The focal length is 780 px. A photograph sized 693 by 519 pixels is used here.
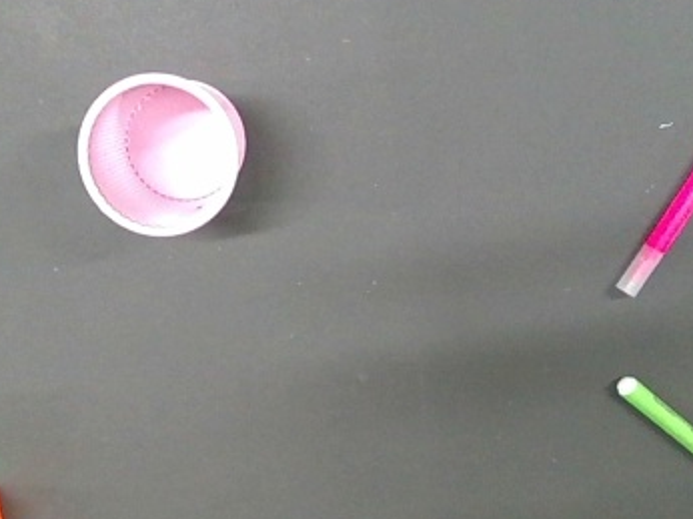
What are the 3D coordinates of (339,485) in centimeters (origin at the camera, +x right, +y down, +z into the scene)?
(-0.6, 17.3, 58.6)

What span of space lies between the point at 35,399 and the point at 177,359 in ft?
0.370

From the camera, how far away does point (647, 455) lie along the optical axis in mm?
591

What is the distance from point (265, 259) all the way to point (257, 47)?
143 millimetres

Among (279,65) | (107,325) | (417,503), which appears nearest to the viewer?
(279,65)

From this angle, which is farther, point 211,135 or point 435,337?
point 435,337

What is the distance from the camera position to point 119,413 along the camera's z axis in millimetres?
565

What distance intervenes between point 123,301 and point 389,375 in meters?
0.200

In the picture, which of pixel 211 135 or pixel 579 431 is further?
pixel 579 431

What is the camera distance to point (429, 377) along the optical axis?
56.9cm

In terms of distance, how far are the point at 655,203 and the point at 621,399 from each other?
0.145m

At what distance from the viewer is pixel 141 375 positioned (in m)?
0.559

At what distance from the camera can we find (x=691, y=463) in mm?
594

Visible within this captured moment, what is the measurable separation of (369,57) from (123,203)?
0.188 meters

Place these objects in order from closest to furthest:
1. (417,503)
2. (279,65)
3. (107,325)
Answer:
(279,65) < (107,325) < (417,503)

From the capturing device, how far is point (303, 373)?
1.851 ft

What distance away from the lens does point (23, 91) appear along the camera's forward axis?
511 millimetres

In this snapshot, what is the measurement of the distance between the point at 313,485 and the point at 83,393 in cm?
18.7

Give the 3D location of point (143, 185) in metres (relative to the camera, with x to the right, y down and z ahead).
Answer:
(-0.137, -0.049, 0.516)

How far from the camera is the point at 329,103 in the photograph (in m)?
0.523

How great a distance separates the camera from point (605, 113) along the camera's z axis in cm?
53.4

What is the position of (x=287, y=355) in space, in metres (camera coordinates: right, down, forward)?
(-0.044, 0.070, 0.561)

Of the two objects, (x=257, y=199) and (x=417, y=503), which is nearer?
(x=257, y=199)
